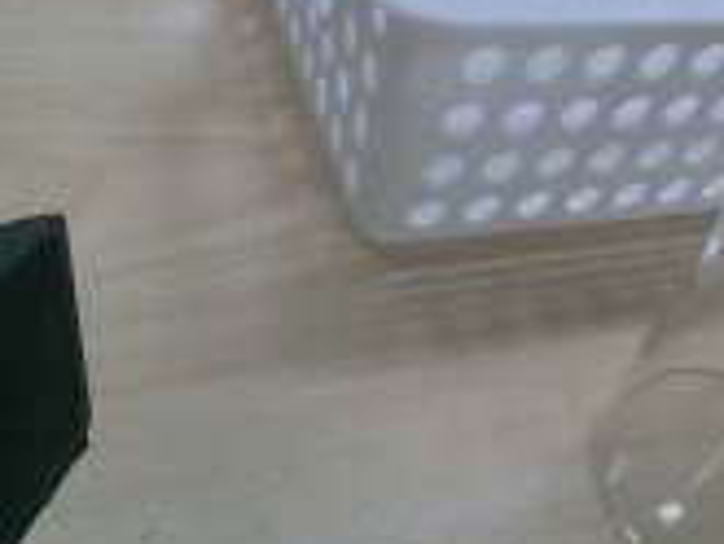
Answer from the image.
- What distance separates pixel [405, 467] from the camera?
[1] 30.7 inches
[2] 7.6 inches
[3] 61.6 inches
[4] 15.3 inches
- [2] 7.6 inches
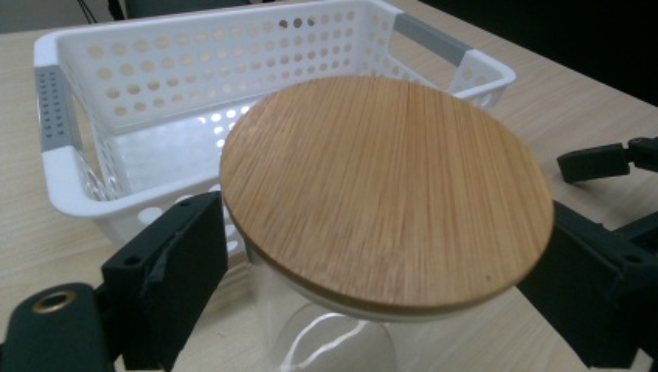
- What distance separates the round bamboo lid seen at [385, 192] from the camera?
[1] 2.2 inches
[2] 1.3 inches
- [1] 2.2 inches
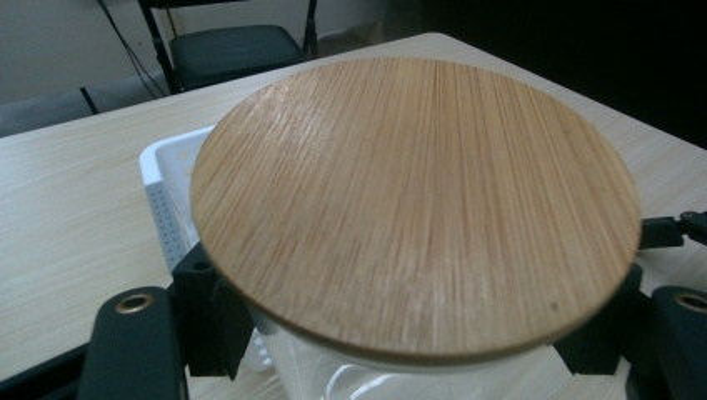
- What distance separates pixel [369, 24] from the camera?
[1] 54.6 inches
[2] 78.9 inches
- [2] 78.9 inches
